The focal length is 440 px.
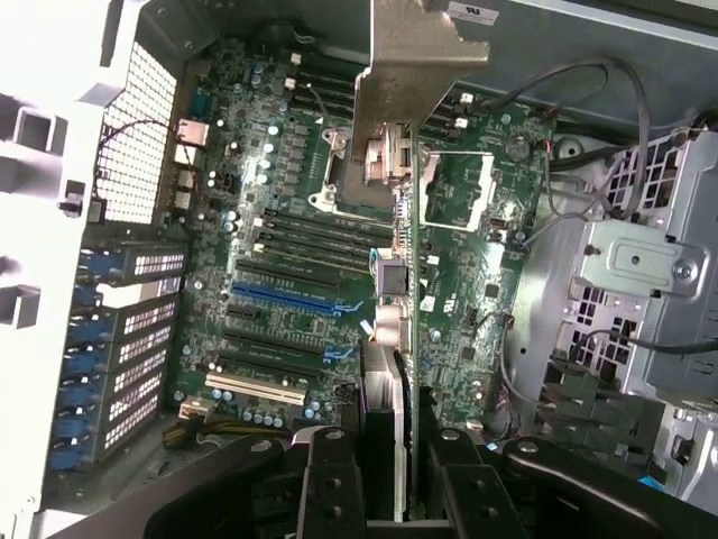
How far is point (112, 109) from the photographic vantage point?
259mm

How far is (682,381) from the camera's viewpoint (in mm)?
315

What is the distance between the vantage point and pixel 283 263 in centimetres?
38.1

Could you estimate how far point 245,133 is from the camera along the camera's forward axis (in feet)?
1.230

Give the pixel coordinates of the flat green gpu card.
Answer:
(421, 67)

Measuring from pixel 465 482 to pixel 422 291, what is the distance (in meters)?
0.298

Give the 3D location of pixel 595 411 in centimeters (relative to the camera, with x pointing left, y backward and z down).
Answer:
(-17.3, -31.8, 9.9)

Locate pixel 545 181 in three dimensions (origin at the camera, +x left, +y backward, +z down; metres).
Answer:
(-0.156, -0.365, -0.078)

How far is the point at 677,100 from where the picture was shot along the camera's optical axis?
0.321 meters

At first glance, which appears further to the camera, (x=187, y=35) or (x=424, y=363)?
(x=424, y=363)

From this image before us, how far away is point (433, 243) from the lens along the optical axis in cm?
38.2

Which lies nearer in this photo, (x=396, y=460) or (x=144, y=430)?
(x=396, y=460)

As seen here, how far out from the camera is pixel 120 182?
11.30 inches

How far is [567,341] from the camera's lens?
405mm

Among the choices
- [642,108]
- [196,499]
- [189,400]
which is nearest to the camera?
[196,499]

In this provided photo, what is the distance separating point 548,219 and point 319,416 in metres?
0.265

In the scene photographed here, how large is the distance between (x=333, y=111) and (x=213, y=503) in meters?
0.341

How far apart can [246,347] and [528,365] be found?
0.844ft
